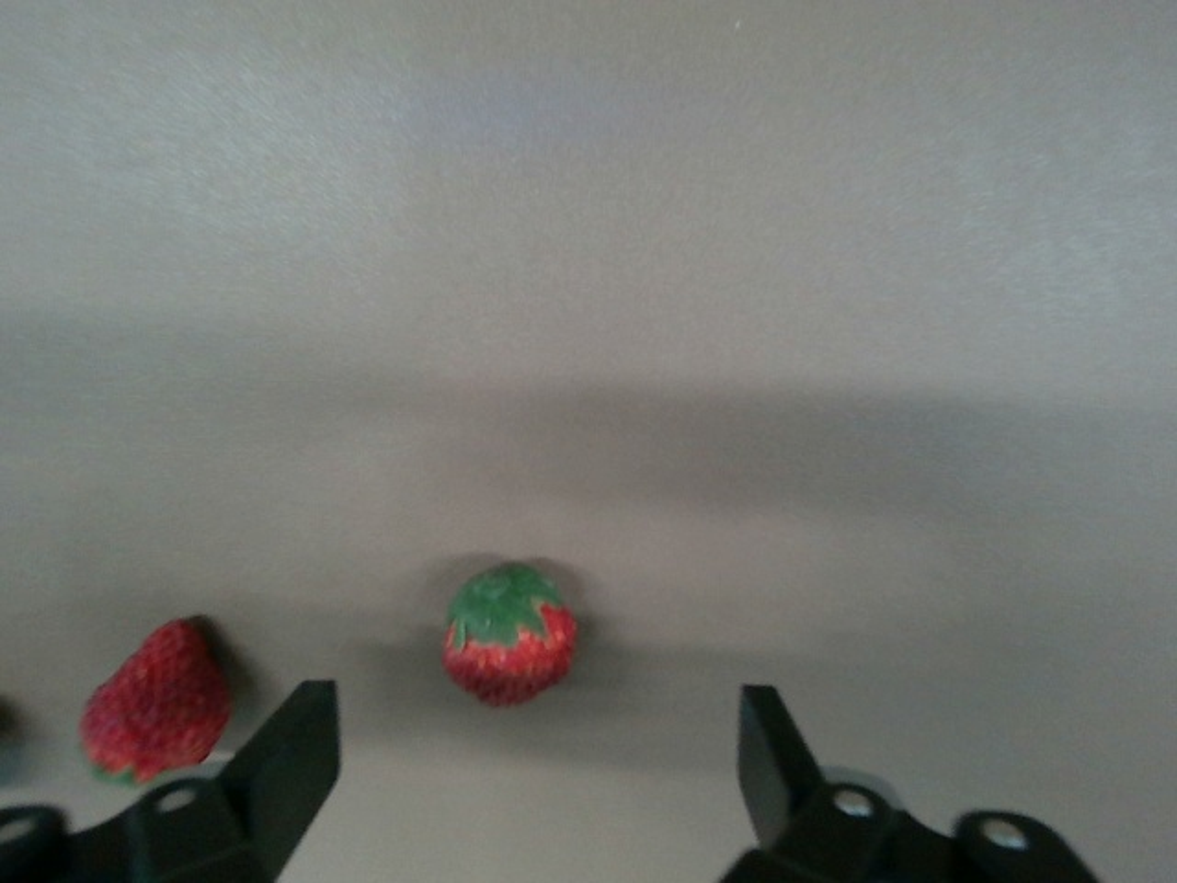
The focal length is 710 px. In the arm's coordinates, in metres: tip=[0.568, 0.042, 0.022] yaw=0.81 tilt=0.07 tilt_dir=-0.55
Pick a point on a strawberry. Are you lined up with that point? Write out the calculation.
Strawberry: pixel (512, 630)
Spot straight below the gripper: (547, 683)
Offset right in the image ≈ -0.007 m
Offset up in the image ≈ 0.015 m
Image right, in the arm's axes = (cos(yaw), sin(yaw)) = (cos(0.81), sin(0.81)) = (0.689, 0.724)
Image up, in the arm's axes = (-sin(yaw), cos(yaw)) = (-0.724, 0.689)
Move = offset right * image right + offset up * image up = -0.007 * (0.689, 0.724) + 0.015 * (-0.724, 0.689) = (-0.016, 0.005) m
New position = tip + move = (0.568, 0.042) + (-0.016, 0.005) = (0.552, 0.047) m
Distance to move = sqrt((-0.016)^2 + 0.005^2) = 0.017 m
Lined up (within 0.02 m)? 0.017 < 0.02, so yes
